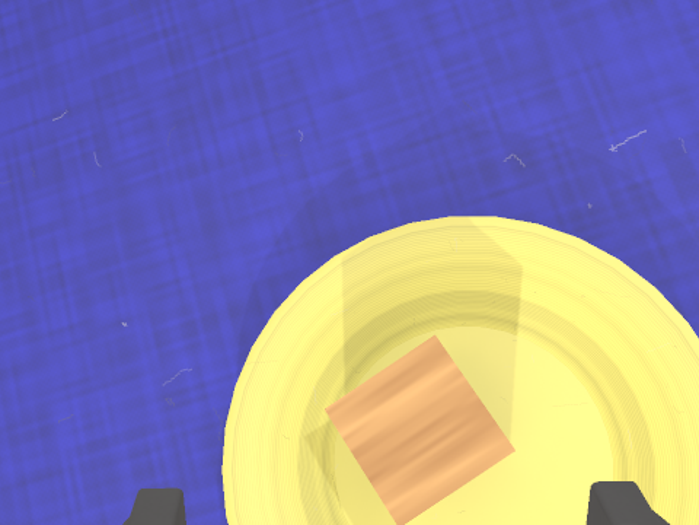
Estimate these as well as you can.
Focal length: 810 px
From the viewpoint of this photo, the point at (x=57, y=479) is 285 mm away.
In this image, the depth of the cube near (x=418, y=430) is roughly 229 mm.
Seen from the camera, the plate near (x=526, y=355) lies at a depth of 267 mm.
The distance from the camera to the point at (x=306, y=264) comes out to 289 mm.
The depth of the point at (x=357, y=26) is 306 mm.
The depth of the point at (x=108, y=210) is 305 mm.
The range from the camera to the point at (x=616, y=201) is 278 mm.
Of the point at (x=236, y=22) and the point at (x=399, y=229), the more distant from the viewpoint is the point at (x=236, y=22).
